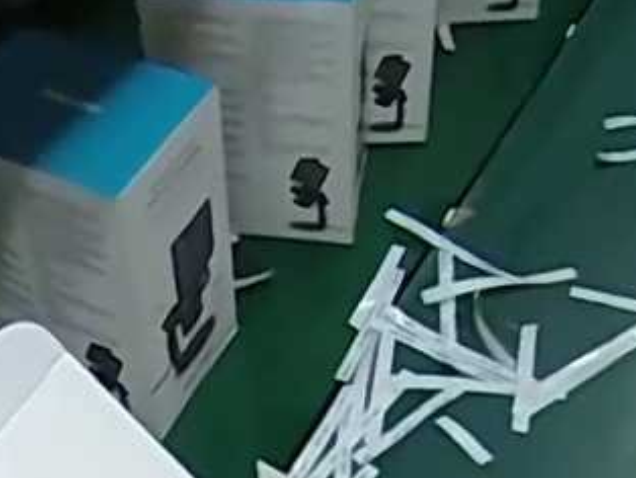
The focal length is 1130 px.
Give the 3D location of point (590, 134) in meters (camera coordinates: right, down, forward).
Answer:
(0.220, -0.085, 0.936)

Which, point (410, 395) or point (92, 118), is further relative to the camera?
point (410, 395)

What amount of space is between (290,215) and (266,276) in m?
0.06

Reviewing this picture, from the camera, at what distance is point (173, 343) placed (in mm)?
732

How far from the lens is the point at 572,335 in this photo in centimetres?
81.9

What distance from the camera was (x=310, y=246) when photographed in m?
0.89

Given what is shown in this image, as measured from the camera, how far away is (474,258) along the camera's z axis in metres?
0.86

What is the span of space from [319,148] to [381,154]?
135 mm

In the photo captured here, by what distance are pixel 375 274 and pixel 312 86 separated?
172mm

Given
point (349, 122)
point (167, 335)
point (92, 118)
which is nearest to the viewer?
point (92, 118)

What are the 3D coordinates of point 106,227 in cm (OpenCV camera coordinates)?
(-11.9, -0.6, 62.7)

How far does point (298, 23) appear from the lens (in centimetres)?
73.4

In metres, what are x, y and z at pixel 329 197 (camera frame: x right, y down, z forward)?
(0.008, -0.031, 0.857)

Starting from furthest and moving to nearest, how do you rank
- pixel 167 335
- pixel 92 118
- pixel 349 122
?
pixel 349 122 → pixel 167 335 → pixel 92 118

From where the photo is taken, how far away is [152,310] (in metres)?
0.69

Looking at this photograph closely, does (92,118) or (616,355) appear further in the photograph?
(616,355)

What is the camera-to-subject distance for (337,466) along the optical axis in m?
0.74

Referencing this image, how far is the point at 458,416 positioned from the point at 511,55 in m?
0.42

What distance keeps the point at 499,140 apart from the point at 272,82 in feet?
0.93

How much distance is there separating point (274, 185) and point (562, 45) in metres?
0.34

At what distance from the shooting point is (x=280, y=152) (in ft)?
2.71

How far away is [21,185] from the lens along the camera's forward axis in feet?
2.06

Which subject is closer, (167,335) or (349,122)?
(167,335)
